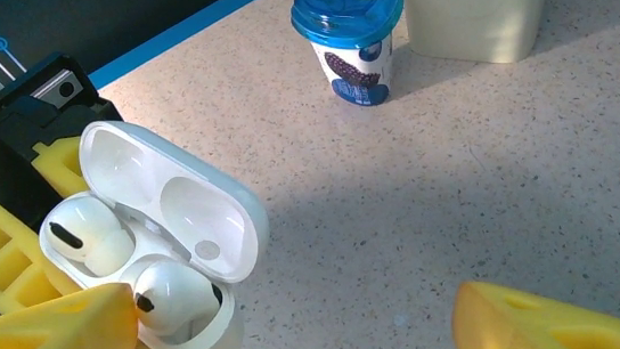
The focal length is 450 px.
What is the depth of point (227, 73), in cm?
53.5
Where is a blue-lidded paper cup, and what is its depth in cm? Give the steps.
Pixel: (348, 9)
Edge pixels: (292, 20), (391, 36)
Size in pixels = √((391 - 292)² + (36 - 20)²) = 100 px
Physical size ≈ 8.8 cm
Distance from the camera = focal length × physical size / size in pixels = 450 × 8.8 / 100 = 39.6 cm
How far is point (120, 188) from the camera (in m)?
0.12
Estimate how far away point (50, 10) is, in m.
0.57
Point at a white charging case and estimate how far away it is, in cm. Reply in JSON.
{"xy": [186, 212], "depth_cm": 10.5}
